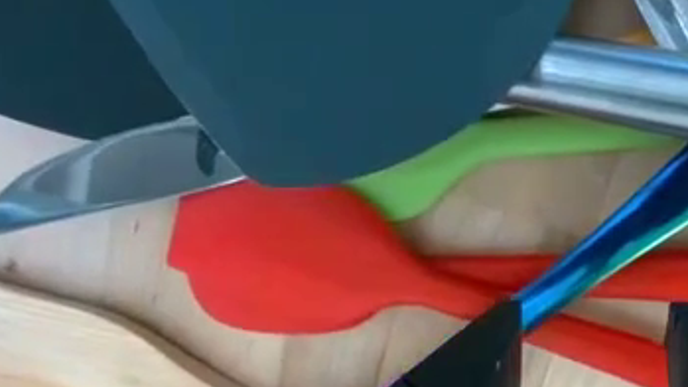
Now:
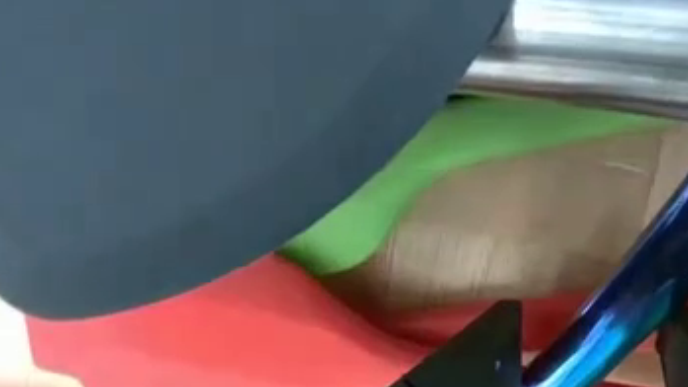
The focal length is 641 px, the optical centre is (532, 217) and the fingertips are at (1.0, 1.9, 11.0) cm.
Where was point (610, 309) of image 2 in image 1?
[576, 267]
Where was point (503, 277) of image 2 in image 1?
[507, 240]
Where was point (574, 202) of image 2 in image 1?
[558, 196]
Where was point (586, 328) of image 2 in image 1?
[557, 278]
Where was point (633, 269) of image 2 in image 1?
[597, 243]
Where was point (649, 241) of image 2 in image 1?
[610, 226]
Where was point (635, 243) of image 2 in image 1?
[599, 226]
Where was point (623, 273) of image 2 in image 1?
[590, 245]
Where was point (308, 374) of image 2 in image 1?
[366, 289]
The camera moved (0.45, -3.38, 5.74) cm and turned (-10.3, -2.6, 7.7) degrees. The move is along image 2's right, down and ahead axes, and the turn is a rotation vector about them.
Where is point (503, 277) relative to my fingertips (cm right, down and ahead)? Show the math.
In image 1: (507, 240)
Lens distortion: small
With the camera's turn undone = (507, 240) rotated by (10.3, 2.6, -7.7) degrees = (532, 126)
Shift in y = 126 - 277 = -151 px
Pixels from centre = 126 - 217 = -91 px
Depth = (focal length × move down - pixels from centre × move ahead) / shift = (641 × (-3.38) - (-91) × 5.74) / (-151) = (-2166.58 - (-522.34)) / (-151) = -1644.24 / (-151) = 10.9 cm
Right of the camera = (x - centre x) × depth / focal length = (503 - 532) × 10.9 / 641 = -0.5 cm
Down from the camera = (y - centre y) × depth / focal length = (277 - 217) × 10.9 / 641 = 1.0 cm
From the fingertips = (right, down, depth) - fingertips = (-0.5, 1.0, 10.9) - (1.0, 1.9, 11.0) = (-1.5, -0.9, -0.1) cm
If I closed now, would that point be between the fingertips? yes
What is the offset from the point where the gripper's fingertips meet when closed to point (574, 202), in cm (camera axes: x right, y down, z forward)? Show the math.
In image 1: (558, 196)
Lens distortion: small
With the camera's turn undone = (558, 196) rotated by (10.3, 2.6, -7.7) degrees = (577, 73)
Shift in y = 73 - 202 = -129 px
Pixels from centre = 73 - 217 = -144 px
Depth = (focal length × move down - pixels from centre × move ahead) / shift = (641 × (-3.38) - (-144) × 5.74) / (-129) = (-2166.58 - (-826.56)) / (-129) = -1340.02 / (-129) = 10.4 cm
Right of the camera = (x - centre x) × depth / focal length = (574 - 532) × 10.4 / 641 = 0.7 cm
Down from the camera = (y - centre y) × depth / focal length = (202 - 217) × 10.4 / 641 = -0.2 cm
From the fingertips = (right, down, depth) - fingertips = (0.7, -0.2, 10.4) - (1.0, 1.9, 11.0) = (-0.3, -2.1, -0.6) cm
If I closed now, would that point be between the fingertips? no
